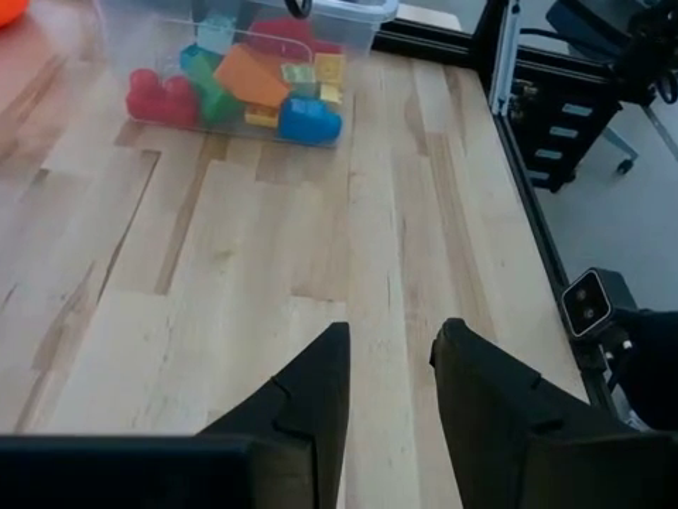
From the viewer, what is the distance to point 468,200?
464 millimetres

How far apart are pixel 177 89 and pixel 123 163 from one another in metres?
0.084

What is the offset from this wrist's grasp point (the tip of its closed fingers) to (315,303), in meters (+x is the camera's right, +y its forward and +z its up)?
(-0.030, 0.242, -0.017)

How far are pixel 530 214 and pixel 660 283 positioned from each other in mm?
1694

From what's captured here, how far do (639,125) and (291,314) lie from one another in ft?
9.796

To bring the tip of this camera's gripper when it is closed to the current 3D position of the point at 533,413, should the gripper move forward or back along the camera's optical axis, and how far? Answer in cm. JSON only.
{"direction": "back", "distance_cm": 4.7}

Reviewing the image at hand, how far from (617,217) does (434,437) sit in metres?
2.080

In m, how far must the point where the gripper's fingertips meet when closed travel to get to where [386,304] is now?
0.255

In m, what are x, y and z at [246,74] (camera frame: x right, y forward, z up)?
(-0.083, 0.411, 0.161)

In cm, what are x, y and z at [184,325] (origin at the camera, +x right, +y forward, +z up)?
(-10.7, 31.9, -5.0)

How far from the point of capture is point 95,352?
11.63 inches

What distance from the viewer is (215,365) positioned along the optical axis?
0.304 metres

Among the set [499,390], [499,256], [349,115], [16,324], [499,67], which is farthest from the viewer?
[499,67]

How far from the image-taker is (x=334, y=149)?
476 mm

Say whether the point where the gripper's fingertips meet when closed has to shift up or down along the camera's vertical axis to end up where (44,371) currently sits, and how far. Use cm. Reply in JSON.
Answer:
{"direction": "down", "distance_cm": 5.2}

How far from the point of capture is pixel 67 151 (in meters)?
0.404

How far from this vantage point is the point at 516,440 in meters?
0.063

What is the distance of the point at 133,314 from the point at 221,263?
0.073 m

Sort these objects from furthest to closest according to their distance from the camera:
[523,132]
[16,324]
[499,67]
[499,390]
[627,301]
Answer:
[523,132]
[499,67]
[627,301]
[16,324]
[499,390]

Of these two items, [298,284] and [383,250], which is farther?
[383,250]

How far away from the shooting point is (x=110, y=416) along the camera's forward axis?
27.3cm

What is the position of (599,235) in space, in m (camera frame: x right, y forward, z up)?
(1.094, 1.884, 0.080)

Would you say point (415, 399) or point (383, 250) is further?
point (383, 250)

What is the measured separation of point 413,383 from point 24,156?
14.62 inches

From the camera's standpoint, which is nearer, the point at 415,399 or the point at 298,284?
the point at 415,399

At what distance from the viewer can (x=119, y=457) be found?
0.035 metres

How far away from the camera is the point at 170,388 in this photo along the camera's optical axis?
289 mm
